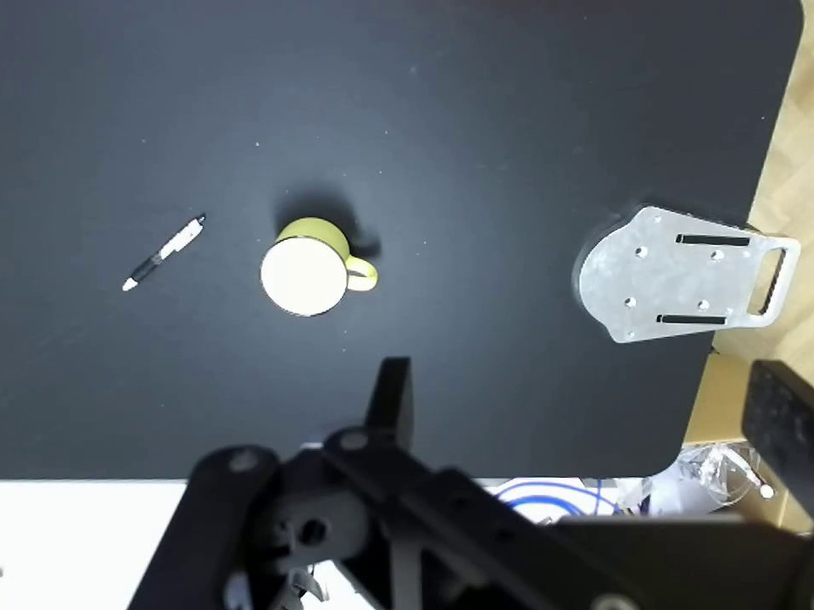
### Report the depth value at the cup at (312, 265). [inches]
26.5

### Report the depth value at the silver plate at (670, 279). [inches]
31.4

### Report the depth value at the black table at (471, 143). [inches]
28.3

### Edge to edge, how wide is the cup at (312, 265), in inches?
4.2

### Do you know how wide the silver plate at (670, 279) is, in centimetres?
16.6

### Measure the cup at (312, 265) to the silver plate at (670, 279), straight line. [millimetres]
446

